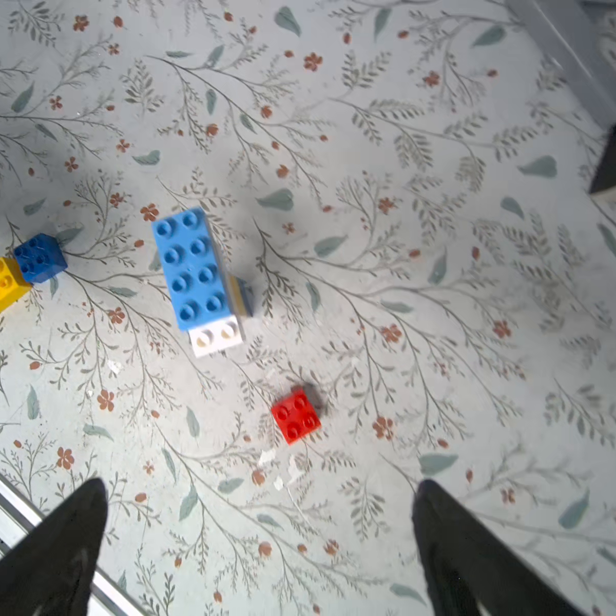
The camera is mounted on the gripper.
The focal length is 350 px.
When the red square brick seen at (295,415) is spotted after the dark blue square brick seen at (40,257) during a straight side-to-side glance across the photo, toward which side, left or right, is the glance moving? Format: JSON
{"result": "right"}

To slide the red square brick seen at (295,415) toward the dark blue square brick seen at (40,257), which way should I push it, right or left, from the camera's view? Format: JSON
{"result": "left"}

